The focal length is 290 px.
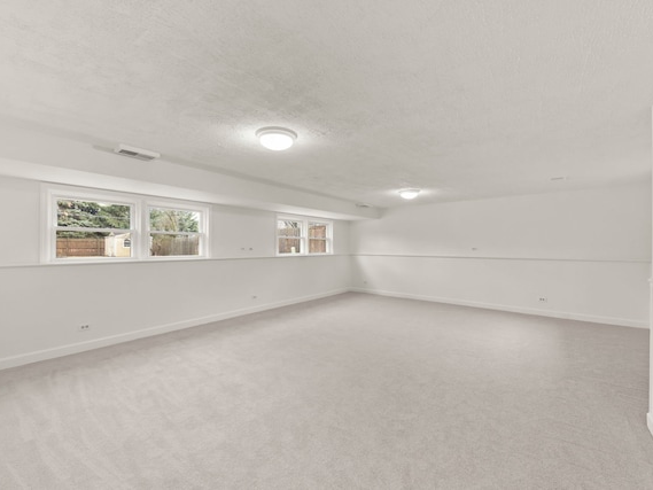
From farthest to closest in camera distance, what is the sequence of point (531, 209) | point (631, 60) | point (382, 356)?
point (531, 209), point (382, 356), point (631, 60)

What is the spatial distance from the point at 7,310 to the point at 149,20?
3688 mm

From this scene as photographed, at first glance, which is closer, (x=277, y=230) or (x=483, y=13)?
(x=483, y=13)

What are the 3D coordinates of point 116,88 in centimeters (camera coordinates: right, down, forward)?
(-142, -106, 193)

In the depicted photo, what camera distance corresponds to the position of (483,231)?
6.47 m

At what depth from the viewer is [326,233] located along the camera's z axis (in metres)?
8.08

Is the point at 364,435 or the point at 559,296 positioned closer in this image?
the point at 364,435

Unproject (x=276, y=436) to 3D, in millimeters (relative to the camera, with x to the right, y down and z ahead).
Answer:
(-357, 1336, 2029)

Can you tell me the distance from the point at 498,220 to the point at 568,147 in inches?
130

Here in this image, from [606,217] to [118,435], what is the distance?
7.28m

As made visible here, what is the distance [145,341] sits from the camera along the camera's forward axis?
3993mm

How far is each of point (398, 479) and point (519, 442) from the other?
0.94 metres

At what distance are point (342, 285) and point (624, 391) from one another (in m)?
6.06

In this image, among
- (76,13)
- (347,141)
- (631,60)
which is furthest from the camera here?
(347,141)

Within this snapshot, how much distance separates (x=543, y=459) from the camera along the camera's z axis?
1858mm

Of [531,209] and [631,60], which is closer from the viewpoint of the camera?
[631,60]

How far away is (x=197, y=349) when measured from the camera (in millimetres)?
3692

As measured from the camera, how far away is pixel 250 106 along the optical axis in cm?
220

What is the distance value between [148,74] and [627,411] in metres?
4.26

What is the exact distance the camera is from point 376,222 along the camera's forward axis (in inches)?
317

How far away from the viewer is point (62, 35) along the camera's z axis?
143cm

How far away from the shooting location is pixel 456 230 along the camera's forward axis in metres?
6.84

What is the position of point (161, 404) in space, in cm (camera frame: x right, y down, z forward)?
(-139, 134, 241)
